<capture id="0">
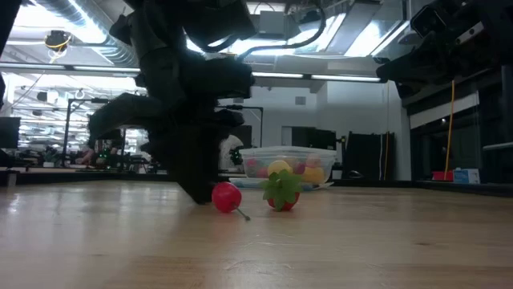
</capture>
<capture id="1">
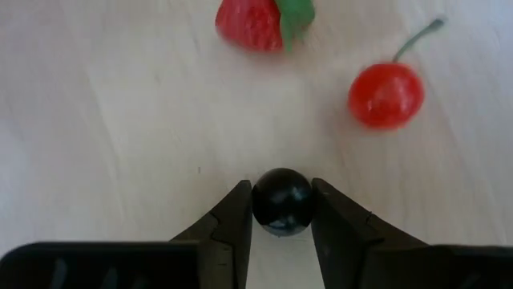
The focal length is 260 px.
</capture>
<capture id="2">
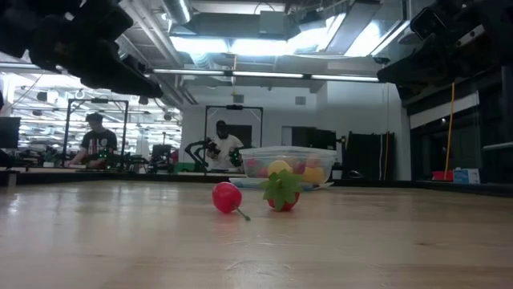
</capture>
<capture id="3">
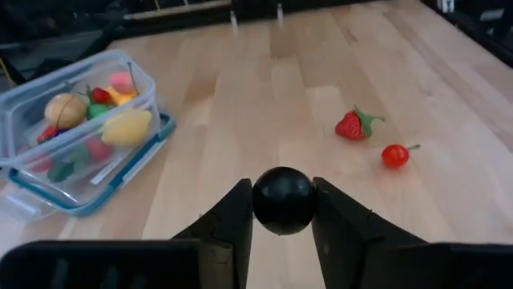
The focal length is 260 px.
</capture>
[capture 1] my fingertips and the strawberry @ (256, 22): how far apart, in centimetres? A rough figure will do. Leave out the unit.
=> 7
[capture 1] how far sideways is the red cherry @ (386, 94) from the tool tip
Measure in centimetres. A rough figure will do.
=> right 3
